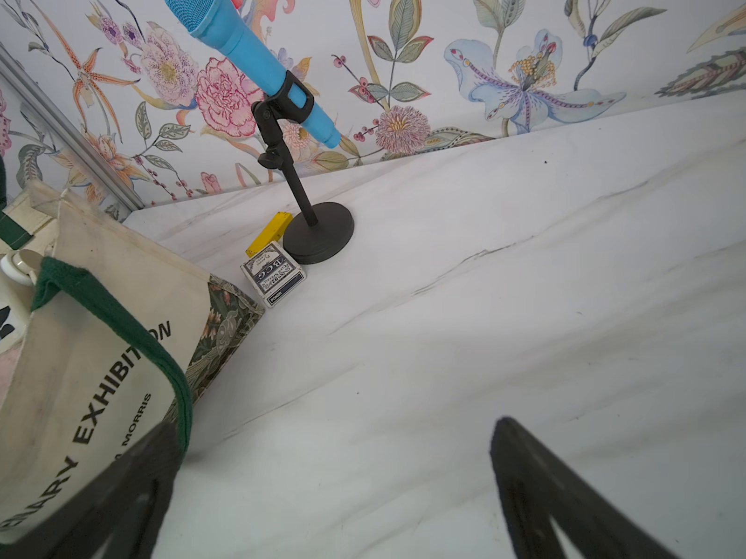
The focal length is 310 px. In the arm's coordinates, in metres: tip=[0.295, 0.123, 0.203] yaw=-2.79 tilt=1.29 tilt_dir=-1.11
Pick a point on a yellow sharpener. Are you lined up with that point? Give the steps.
Yellow sharpener: at (273, 231)
Going straight down, the gripper lands at: (427, 545)
Offset right in the image ≈ -0.162 m
Offset up in the image ≈ 0.363 m
Image right, in the arm's axes = (cos(yaw), sin(yaw)) = (cos(-2.79), sin(-2.79)) = (-0.939, -0.344)
Image up, in the arm's axes = (-sin(yaw), cos(yaw)) = (0.344, -0.939)
Move = offset right × image right + offset up × image up = -0.162 × (-0.939, -0.344) + 0.363 × (0.344, -0.939) = (0.277, -0.285) m
Goal = tip + move = (0.295, 0.123) + (0.277, -0.285) = (0.572, -0.162) m
Length of the move = √(0.277² + (-0.285)²) = 0.397 m
Lined up (within 0.02 m)? 0.397 ≥ 0.02, so no
